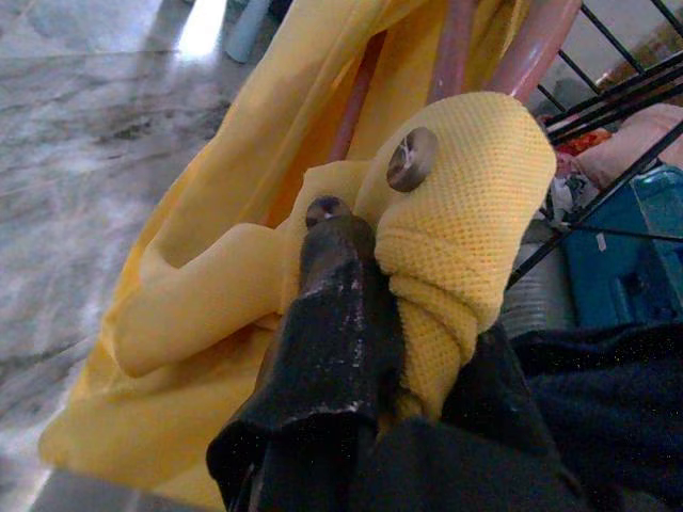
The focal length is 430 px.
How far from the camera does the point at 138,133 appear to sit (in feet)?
3.242

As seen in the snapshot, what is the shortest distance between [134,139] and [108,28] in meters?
0.379

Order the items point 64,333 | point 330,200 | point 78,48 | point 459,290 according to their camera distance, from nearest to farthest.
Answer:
point 459,290, point 330,200, point 64,333, point 78,48

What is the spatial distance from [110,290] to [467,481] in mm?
848

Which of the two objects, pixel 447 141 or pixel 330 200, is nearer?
pixel 447 141

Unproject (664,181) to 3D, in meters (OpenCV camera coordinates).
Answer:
(0.628, -0.130, 0.820)

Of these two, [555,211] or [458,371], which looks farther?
[555,211]

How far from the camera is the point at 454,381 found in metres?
0.057

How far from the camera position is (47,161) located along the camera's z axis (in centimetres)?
85.2

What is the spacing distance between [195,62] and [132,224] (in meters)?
0.589

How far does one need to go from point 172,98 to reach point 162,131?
126 millimetres

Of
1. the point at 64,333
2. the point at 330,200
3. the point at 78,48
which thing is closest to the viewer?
the point at 330,200

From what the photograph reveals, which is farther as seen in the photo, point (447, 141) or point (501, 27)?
point (501, 27)

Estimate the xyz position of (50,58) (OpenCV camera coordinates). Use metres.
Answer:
(-0.652, -0.435, 0.982)

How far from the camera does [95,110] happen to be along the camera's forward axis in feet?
3.173

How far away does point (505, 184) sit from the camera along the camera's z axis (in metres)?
0.062

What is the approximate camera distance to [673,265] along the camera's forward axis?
0.756m

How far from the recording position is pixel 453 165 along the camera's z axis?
6.1 centimetres

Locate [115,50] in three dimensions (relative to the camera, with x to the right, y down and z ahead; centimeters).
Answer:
(-56.1, -50.4, 109.0)

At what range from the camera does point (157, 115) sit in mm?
1042

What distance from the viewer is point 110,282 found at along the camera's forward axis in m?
0.790

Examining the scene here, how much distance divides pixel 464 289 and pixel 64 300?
2.749 feet
